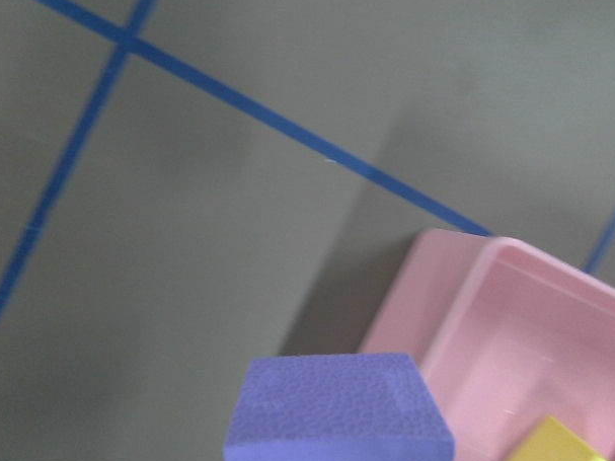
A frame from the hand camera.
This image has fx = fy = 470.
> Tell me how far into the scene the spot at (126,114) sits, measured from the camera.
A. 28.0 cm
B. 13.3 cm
A
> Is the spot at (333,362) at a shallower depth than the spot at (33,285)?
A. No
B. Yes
B
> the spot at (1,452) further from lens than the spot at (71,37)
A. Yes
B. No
A
